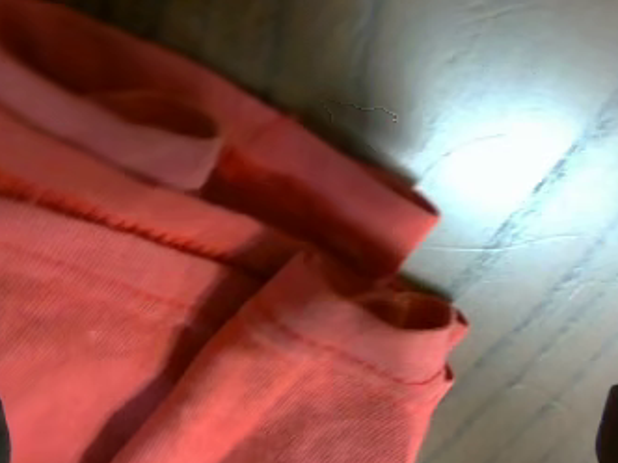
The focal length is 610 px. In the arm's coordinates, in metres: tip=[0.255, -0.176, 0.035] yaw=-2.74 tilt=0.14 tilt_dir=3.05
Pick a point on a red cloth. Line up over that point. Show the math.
Red cloth: pixel (94, 246)
Spot straight below the gripper: (281, 332)
Error right in the picture ~ -0.033 m
Error up in the picture ~ 0.019 m
Picture right, in the arm's axes = (cos(yaw), sin(yaw)) = (cos(-2.74), sin(-2.74)) = (-0.920, -0.391)
Picture up, in the arm's axes = (-sin(yaw), cos(yaw)) = (0.391, -0.920)
Move = error right * picture right + error up * picture up = -0.033 * (-0.920, -0.391) + 0.019 * (0.391, -0.920) = (0.038, -0.005) m
New position = tip + move = (0.255, -0.176) + (0.038, -0.005) = (0.293, -0.181) m
Distance to move = sqrt(0.038**2 + (-0.005)**2) = 0.038 m
Lined up to begin with (within 0.02 m)? 0.038 >= 0.02, so no
